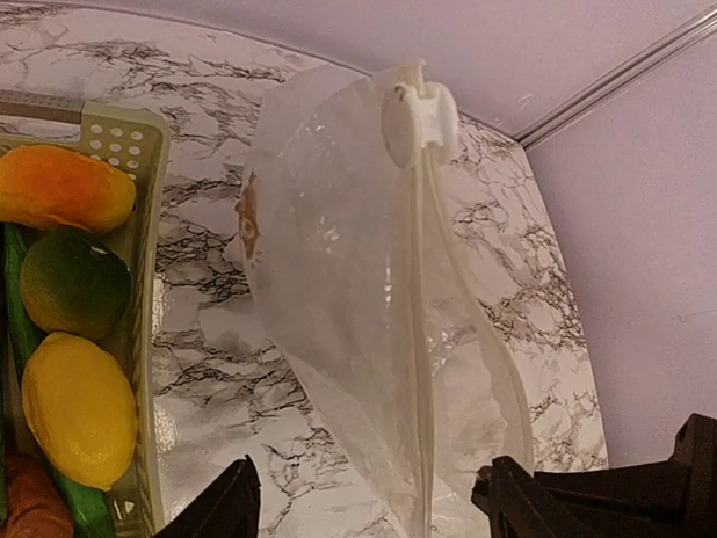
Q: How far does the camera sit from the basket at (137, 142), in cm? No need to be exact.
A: 23
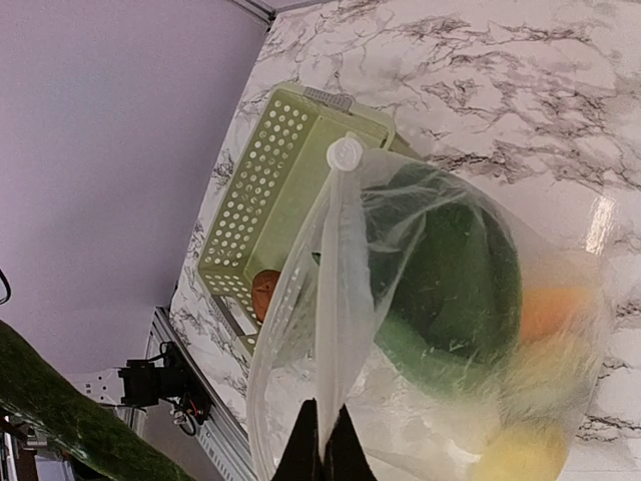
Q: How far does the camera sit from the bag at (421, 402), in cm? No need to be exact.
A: 23
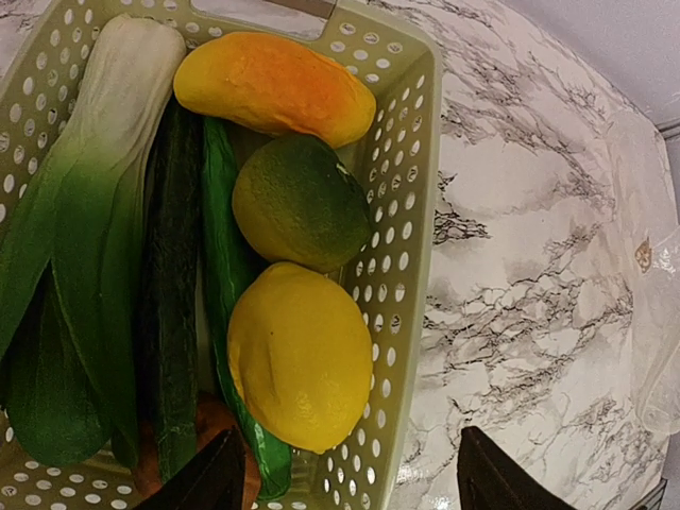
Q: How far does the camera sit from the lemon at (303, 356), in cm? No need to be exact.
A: 14
